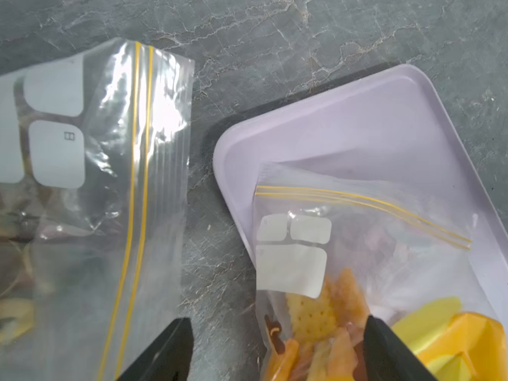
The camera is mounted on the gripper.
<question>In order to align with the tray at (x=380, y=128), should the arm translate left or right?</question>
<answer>right</answer>
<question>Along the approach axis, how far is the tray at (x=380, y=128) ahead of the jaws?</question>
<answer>0.203 m</answer>
